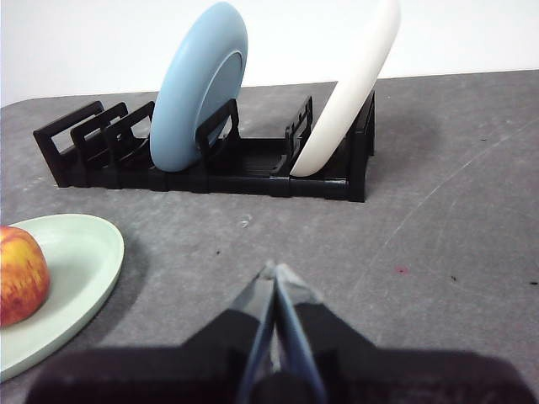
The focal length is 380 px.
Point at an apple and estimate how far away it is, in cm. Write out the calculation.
Location: (25, 275)
Endpoints: (24, 231), (24, 317)
Apparent size = 317 − 231 = 86 px
Real size ≈ 6.8 cm
Distance = focal length × real size / apparent size = 380 × 6.8 / 86 = 30.0 cm
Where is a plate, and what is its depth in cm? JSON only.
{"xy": [81, 246], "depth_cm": 37.8}
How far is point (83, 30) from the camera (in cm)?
83.8
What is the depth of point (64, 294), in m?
0.332
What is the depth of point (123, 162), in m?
0.492
